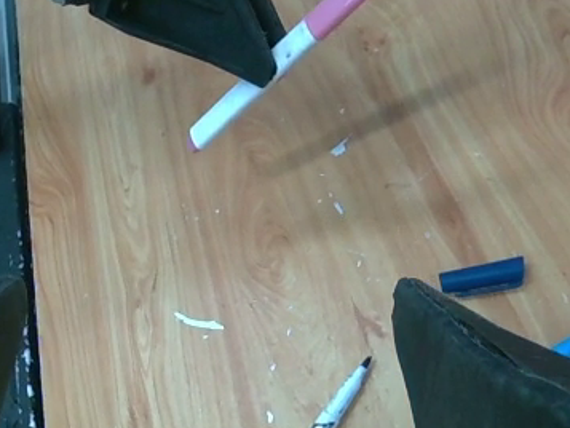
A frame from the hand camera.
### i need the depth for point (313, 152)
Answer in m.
Approximately 0.397 metres

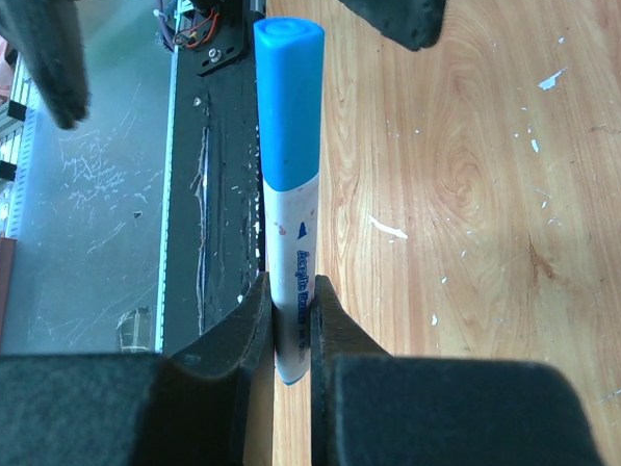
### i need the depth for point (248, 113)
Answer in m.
Approximately 0.392 metres

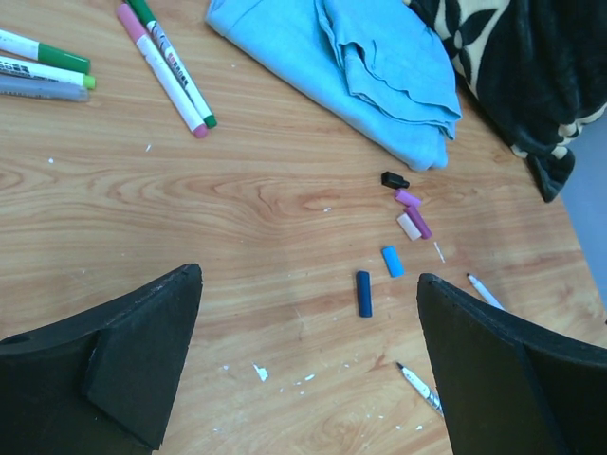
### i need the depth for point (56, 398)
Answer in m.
Approximately 0.066 metres

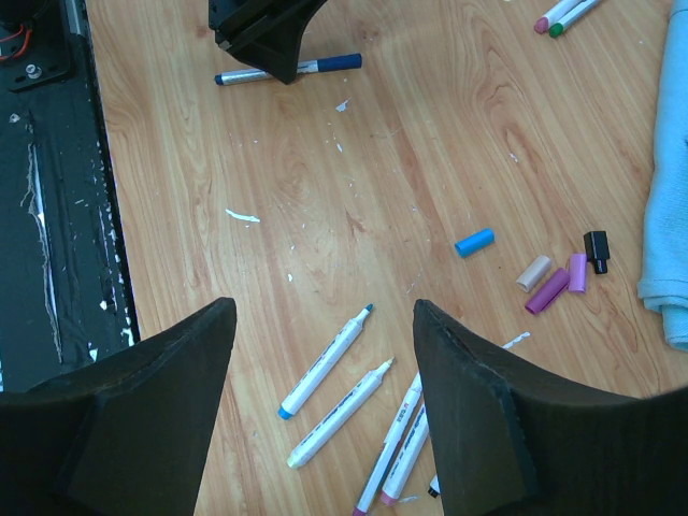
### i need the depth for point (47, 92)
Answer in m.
Approximately 0.420 metres

